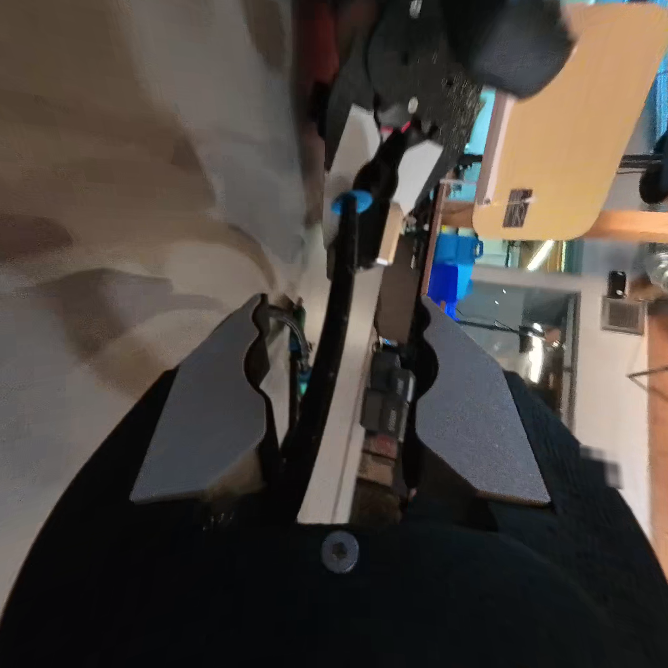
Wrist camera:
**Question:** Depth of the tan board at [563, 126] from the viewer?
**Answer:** about 0.521 m

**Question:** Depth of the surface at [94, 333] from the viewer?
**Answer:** about 0.111 m

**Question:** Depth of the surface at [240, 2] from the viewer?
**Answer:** about 0.145 m

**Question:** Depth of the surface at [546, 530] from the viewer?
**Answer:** about 0.056 m

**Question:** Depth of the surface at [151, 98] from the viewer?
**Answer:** about 0.114 m

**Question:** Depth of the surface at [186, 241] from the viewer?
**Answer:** about 0.141 m

